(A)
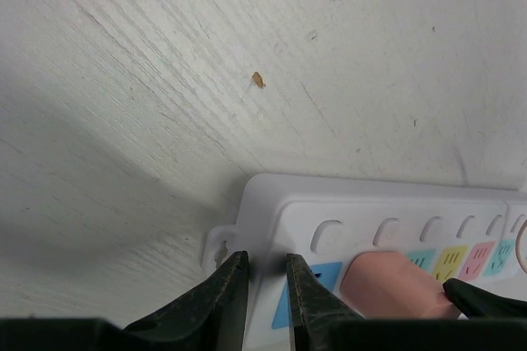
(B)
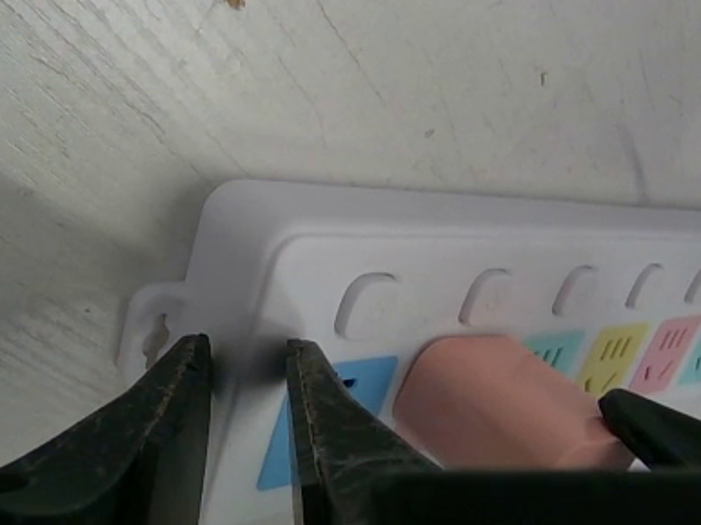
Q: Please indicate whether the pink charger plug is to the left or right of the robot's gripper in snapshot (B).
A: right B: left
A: A
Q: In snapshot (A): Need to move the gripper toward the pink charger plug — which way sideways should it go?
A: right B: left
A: A
